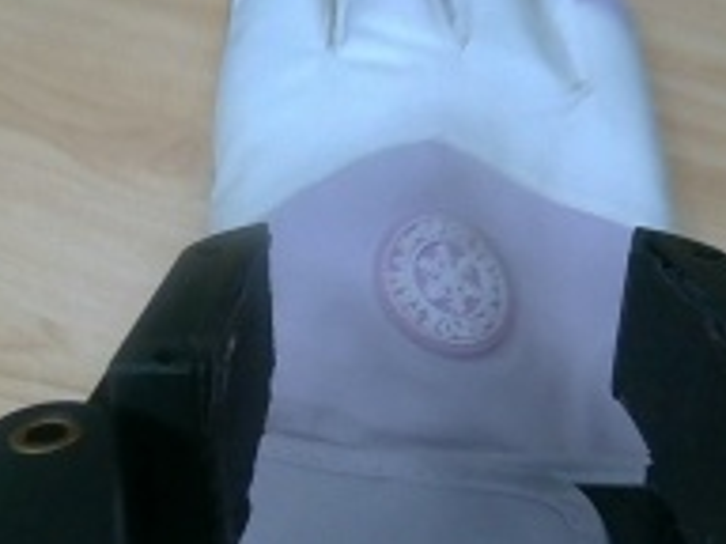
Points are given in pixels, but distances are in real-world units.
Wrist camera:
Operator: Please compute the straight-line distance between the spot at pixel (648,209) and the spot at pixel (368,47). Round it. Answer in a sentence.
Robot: Measured in 3D, the distance from the spot at pixel (648,209) to the spot at pixel (368,47) is 0.07 m.
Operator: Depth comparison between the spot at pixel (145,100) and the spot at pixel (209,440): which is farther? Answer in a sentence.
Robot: When the spot at pixel (145,100) and the spot at pixel (209,440) are compared by camera distance, the farther is the spot at pixel (145,100).
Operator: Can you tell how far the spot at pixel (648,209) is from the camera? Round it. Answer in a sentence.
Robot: From the viewpoint of this photo, the spot at pixel (648,209) is 0.18 m away.
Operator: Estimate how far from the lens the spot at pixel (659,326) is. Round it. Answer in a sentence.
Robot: The spot at pixel (659,326) appears at a camera distance of 0.09 m.
